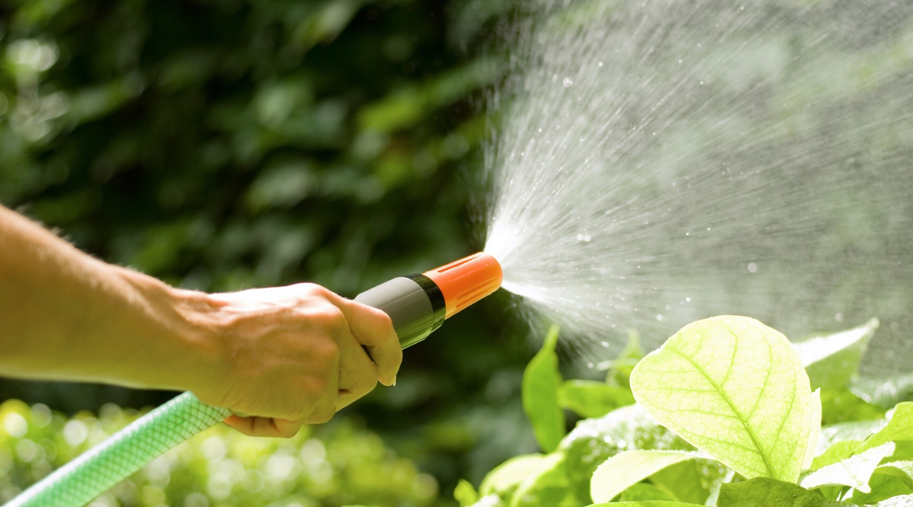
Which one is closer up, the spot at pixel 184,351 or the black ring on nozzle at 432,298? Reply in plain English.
Of the black ring on nozzle at 432,298 and the spot at pixel 184,351, the one nearer the lens is the spot at pixel 184,351.

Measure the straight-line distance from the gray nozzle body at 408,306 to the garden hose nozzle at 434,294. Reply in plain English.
As the crow flies, the gray nozzle body at 408,306 to the garden hose nozzle at 434,294 is 0.7 inches.

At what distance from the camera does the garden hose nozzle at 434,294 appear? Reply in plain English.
Relative to the camera, the garden hose nozzle at 434,294 sits at a depth of 20.3 inches.

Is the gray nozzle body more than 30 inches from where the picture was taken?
No.

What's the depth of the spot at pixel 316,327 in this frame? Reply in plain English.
In camera coordinates, the spot at pixel 316,327 has a depth of 18.0 inches.

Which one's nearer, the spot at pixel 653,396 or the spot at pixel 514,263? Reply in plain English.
The nearer to the camera, of the spot at pixel 653,396 and the spot at pixel 514,263, is the spot at pixel 653,396.

